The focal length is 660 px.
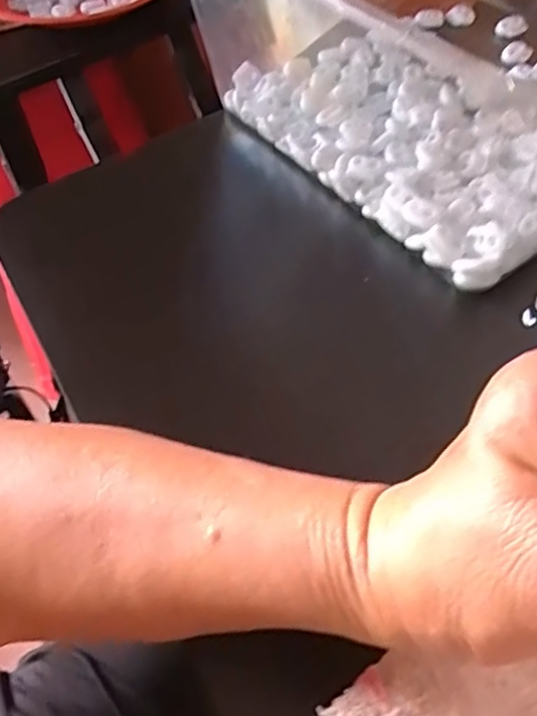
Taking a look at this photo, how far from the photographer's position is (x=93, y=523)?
9.31 inches

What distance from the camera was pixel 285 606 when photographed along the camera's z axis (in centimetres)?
21.6

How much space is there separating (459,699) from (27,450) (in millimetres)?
177

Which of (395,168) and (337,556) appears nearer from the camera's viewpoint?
(337,556)

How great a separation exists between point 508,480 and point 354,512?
60mm

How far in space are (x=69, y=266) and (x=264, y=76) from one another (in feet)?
0.675

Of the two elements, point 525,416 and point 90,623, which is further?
point 90,623

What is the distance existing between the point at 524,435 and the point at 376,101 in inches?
13.81

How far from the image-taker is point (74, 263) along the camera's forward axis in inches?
19.51

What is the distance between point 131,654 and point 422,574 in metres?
0.292

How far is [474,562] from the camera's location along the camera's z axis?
17.2 cm

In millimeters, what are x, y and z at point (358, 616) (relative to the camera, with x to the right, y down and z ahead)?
(26, 75, 206)

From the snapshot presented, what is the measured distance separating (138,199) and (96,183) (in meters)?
0.037

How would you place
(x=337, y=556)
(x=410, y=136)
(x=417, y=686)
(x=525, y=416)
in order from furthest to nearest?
(x=410, y=136)
(x=417, y=686)
(x=337, y=556)
(x=525, y=416)

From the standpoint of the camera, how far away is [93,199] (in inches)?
18.01

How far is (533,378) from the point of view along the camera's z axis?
0.557ft

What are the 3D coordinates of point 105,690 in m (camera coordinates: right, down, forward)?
(-0.097, 0.194, 0.409)

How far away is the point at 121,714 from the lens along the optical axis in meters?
0.410

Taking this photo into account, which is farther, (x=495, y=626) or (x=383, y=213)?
(x=383, y=213)

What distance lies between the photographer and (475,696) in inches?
9.33

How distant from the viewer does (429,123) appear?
0.423 meters

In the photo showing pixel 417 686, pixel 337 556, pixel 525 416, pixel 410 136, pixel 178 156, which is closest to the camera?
pixel 525 416

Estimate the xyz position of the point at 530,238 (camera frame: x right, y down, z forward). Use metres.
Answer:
(0.140, -0.065, 0.354)
